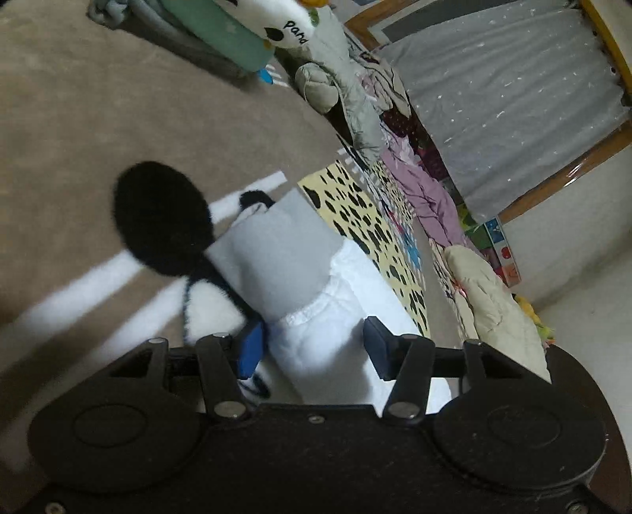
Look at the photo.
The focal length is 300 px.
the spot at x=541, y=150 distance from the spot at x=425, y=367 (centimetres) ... 179.6
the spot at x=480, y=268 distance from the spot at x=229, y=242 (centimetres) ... 117.0
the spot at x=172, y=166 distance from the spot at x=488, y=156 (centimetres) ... 165.4
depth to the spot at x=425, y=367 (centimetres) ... 7.9
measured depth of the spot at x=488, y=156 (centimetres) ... 135.4
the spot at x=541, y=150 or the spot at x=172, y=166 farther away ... spot at x=541, y=150
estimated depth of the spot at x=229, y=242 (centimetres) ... 13.8
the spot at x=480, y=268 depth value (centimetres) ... 106.7
